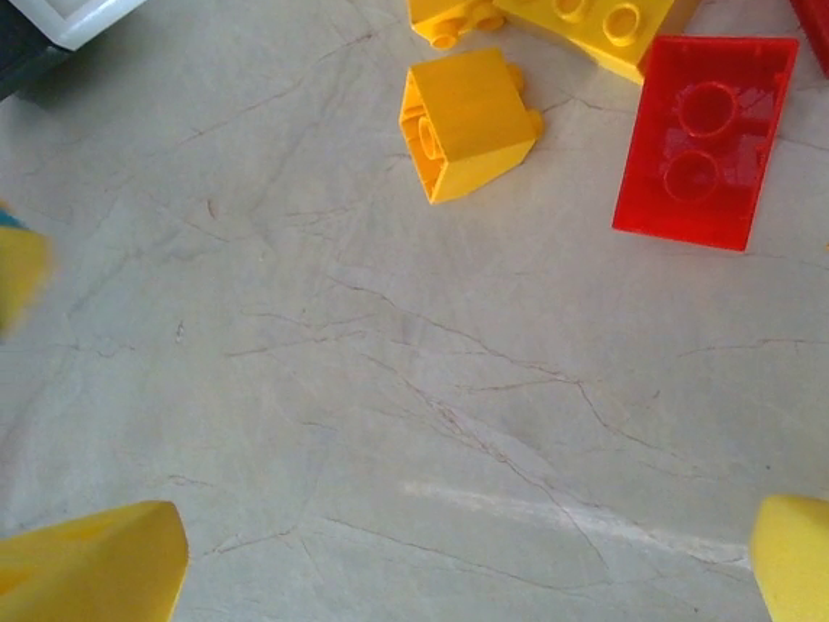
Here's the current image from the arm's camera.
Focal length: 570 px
Q: Poking the red two-stud brick located at (705, 142) so it moves away from the image's vertical centre line: right or left side?
A: Left
Q: Which way could the red two-stud brick located at (705, 142) slide in the image and risk hitting the small yellow brick located at (467, 121), left or right?
A: Left
